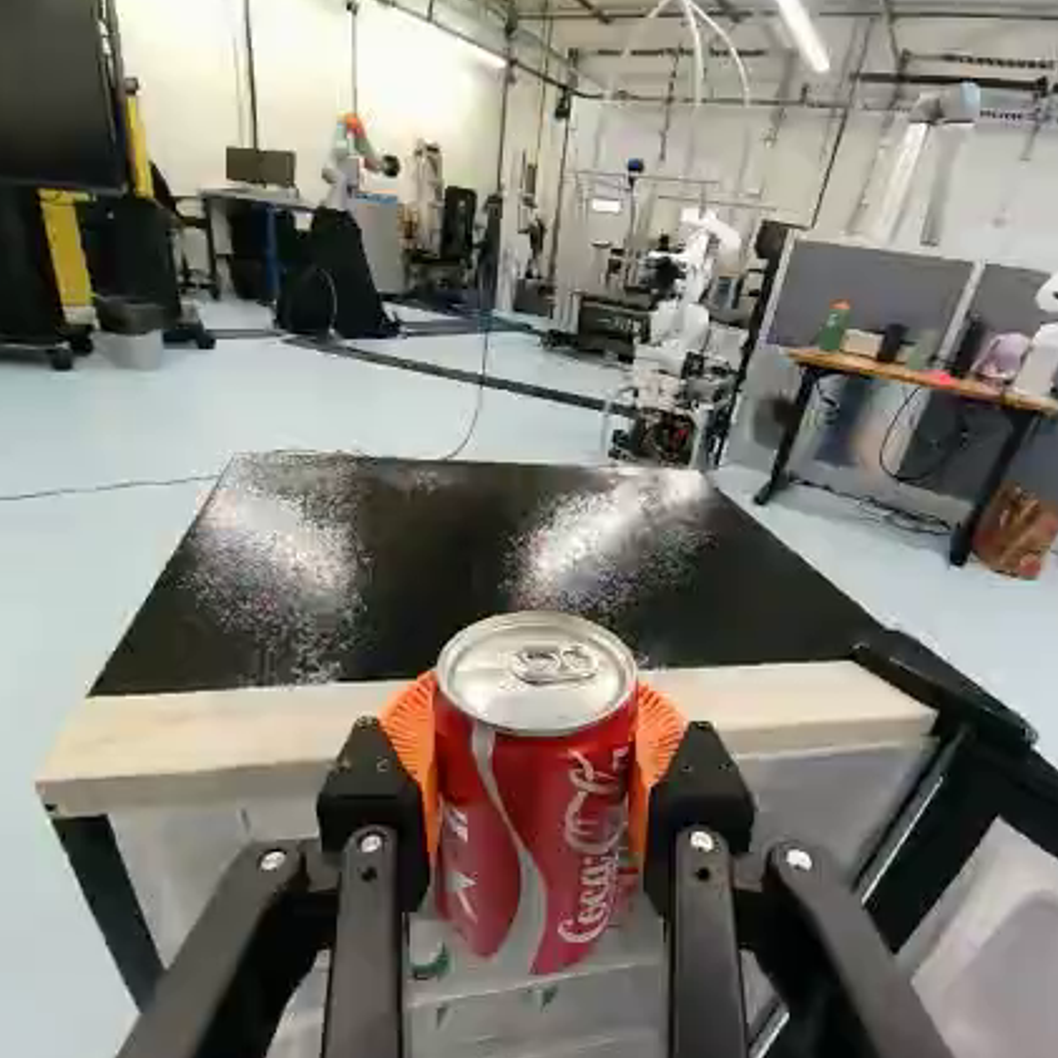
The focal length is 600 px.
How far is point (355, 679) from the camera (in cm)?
30.4
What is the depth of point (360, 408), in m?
3.678
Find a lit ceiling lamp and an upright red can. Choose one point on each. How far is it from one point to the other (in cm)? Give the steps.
Lit ceiling lamp: pixel (792, 16), depth ≈ 532.4 cm
Upright red can: pixel (534, 807), depth ≈ 15.4 cm
Difference across the image ≈ 581.9 cm
Depth difference = 532.4 − 15.4 = 517.0 cm
Straight-line distance = √(difference across the image² + depth difference²) = √(581.9² + 517.0²) = 778.4 cm
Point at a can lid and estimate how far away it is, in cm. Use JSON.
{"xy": [539, 669], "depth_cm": 16.2}
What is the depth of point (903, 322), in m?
2.807
